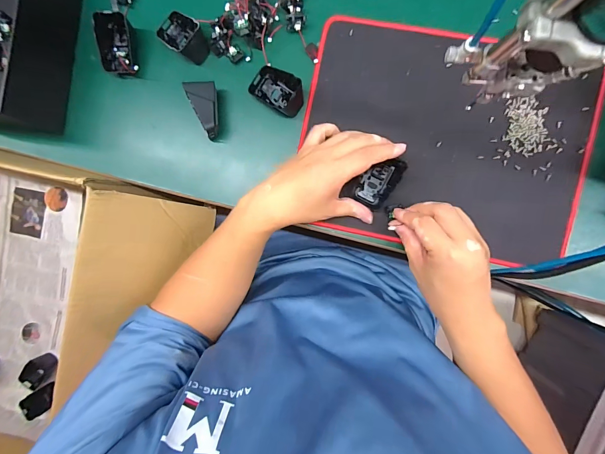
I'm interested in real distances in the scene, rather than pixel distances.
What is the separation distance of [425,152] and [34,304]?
74.1 centimetres

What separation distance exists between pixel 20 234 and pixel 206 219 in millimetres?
401

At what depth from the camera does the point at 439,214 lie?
1.153 ft

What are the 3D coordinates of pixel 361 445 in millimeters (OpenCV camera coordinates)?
(44, 166, 244)

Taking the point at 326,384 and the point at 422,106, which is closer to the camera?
the point at 326,384

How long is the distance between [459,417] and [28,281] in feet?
2.413

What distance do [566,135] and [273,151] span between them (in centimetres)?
35.6

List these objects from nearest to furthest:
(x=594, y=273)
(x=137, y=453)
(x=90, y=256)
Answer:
(x=137, y=453) → (x=90, y=256) → (x=594, y=273)

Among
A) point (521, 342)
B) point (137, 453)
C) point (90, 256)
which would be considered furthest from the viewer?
point (521, 342)

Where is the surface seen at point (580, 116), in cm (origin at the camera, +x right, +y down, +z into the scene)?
(33.0, -13.2, 39.0)

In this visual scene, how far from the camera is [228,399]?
10.46 inches

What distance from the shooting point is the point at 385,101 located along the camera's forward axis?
41.1 cm

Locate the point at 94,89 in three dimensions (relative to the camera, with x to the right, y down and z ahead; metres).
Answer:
(-0.294, -0.194, 0.422)

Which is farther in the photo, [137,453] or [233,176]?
[233,176]

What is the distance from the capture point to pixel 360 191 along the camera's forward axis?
41.0cm

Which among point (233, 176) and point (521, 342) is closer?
point (233, 176)

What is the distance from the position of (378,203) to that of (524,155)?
0.183 metres

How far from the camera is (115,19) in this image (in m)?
0.384

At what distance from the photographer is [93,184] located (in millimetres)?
377

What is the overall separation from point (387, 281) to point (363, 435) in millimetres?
274

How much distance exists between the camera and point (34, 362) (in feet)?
1.824

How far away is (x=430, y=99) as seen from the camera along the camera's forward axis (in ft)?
1.295

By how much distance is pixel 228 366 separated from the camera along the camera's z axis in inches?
12.00
